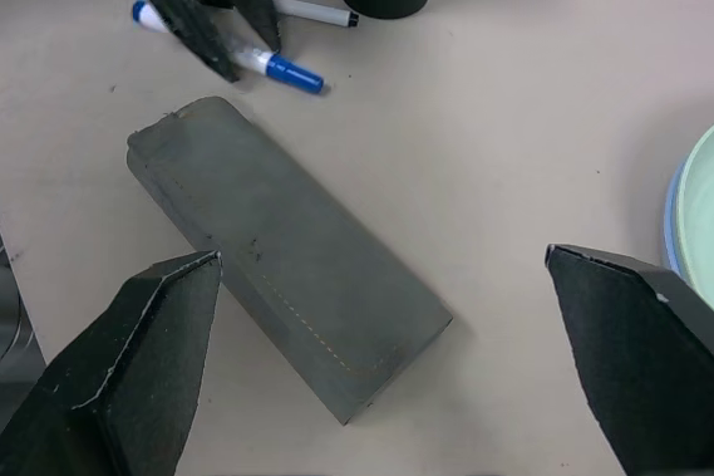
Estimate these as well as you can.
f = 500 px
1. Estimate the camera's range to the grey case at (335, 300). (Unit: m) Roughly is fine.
0.18 meters
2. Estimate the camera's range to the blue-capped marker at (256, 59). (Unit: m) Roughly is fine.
0.25 meters
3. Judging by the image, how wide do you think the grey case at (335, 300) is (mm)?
56 millimeters
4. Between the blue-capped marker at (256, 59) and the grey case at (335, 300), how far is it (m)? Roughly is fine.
0.14 meters
